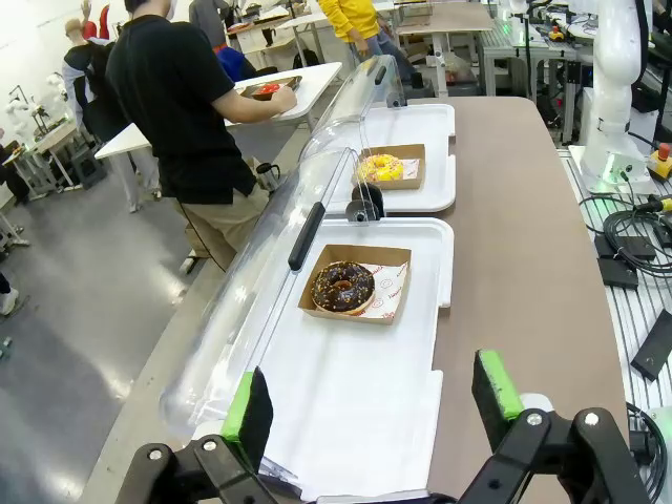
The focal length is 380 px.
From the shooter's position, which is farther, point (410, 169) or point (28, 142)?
point (28, 142)

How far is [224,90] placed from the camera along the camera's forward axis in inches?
35.11

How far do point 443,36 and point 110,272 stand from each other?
9.305 ft

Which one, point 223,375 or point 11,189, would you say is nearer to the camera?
point 223,375

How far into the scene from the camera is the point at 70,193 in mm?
3667

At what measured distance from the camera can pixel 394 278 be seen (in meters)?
0.563

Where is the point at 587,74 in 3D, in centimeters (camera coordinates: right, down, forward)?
(173.4, -125.7, 198.6)

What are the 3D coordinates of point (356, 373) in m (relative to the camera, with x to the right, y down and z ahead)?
(0.027, 0.147, 0.466)

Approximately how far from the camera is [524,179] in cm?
68.3

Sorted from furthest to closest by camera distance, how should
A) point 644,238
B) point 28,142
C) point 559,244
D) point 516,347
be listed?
point 28,142 → point 644,238 → point 559,244 → point 516,347

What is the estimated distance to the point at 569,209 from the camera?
59.9 centimetres

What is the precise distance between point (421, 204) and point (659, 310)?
0.539 metres

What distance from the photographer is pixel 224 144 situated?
3.340 ft

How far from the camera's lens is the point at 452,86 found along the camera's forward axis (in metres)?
2.480

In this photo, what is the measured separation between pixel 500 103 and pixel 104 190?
3.781m

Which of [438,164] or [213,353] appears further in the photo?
[438,164]

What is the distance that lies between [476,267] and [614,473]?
51.7 cm

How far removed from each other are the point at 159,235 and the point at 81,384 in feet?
3.926

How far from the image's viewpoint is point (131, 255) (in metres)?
2.413

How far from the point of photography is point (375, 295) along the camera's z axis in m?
0.547

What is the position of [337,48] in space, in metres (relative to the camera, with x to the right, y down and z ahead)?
(0.029, -2.255, 3.707)

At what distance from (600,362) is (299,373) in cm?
40.2

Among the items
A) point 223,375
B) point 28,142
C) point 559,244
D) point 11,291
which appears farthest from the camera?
point 28,142
